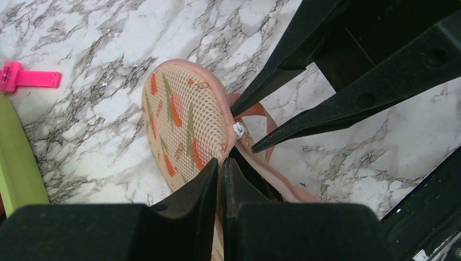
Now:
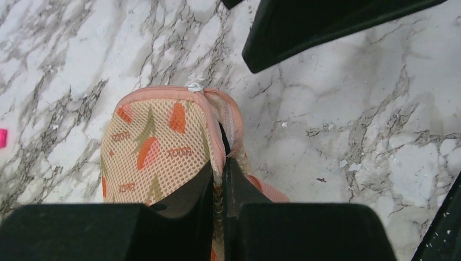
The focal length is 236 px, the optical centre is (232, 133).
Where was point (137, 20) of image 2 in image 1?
[192, 14]
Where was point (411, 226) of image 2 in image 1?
hidden
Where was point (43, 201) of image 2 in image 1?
[84, 142]
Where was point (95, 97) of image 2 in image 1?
[144, 69]
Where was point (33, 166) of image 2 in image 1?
[80, 111]
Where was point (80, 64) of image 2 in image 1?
[136, 37]
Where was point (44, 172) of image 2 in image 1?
[88, 119]
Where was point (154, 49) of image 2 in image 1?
[202, 45]
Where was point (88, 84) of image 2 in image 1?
[139, 56]
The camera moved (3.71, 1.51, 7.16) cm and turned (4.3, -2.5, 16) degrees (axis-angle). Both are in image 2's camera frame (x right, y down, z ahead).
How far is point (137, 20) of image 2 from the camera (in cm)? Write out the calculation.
In image 1: (192, 14)
Lens distortion: small
With the camera's turn undone = (192, 14) rotated by (-4.3, 2.5, -16) degrees = (176, 50)
Disparity in x = 176 - 137 = 39 px
Pixels from centre = 176 - 232 = -56 px
Depth = (focal length · move right - pixels from centre · move ahead) / disparity = (236 · 3.71 - (-56) · 7.16) / 39 = (875.56 - (-400.96)) / 39 = 1276.52 / 39 = 32.7 cm
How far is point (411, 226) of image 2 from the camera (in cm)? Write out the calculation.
In image 1: hidden, so can't triangulate
Depth ≈ 20.1 cm
